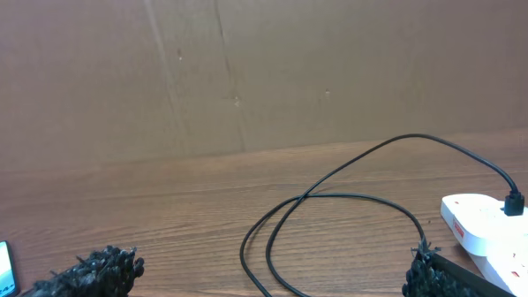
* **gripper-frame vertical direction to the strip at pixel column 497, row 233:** Down
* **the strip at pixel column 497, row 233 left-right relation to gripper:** Right
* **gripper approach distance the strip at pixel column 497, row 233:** 5.6 in
